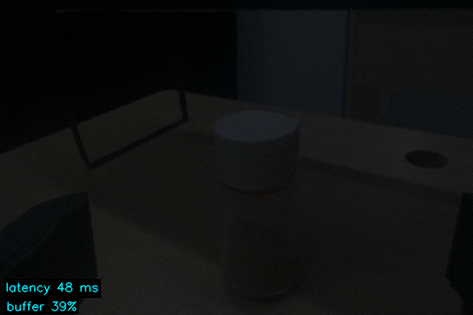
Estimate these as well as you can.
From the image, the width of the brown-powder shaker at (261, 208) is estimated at 5.8 centimeters.
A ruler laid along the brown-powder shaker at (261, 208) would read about 15.9 centimeters.
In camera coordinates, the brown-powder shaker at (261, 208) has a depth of 29.6 centimeters.
